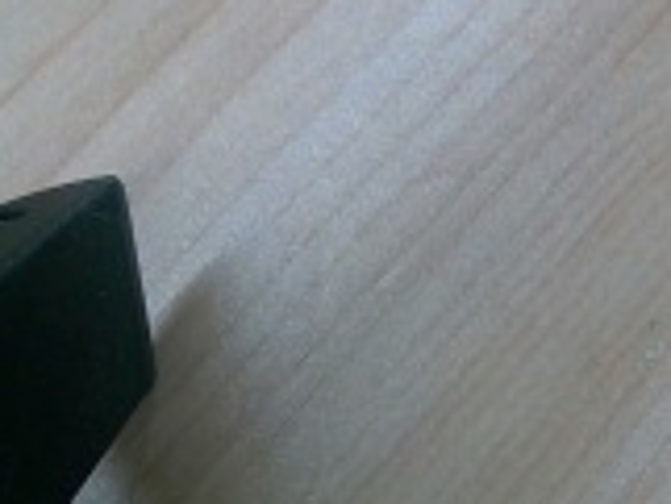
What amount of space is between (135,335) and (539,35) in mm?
56

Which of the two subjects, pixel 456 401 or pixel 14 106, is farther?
pixel 14 106

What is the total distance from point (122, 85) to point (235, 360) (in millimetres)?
37

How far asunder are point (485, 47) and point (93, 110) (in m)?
0.046

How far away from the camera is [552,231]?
97mm

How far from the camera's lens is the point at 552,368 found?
93 millimetres

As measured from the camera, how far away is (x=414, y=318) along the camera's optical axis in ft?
0.320

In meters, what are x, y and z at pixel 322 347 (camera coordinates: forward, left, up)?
(0.098, 0.001, -0.010)

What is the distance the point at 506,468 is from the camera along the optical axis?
9.1 cm

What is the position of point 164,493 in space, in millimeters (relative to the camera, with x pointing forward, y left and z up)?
(97, 16, -24)

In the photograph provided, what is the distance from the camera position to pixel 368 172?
4.09 inches

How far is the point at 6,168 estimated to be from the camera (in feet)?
0.369

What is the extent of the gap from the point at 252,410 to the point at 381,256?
0.82 inches

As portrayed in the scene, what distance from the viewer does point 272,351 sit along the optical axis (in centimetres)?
9.9

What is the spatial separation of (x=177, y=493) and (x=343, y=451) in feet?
0.056

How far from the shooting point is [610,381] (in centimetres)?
9.1

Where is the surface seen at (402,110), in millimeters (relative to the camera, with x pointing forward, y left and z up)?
(106, -8, 16)

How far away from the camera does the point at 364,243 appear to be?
0.332 feet

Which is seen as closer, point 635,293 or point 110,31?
point 635,293

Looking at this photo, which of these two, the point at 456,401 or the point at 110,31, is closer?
the point at 456,401

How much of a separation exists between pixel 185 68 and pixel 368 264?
0.033 m
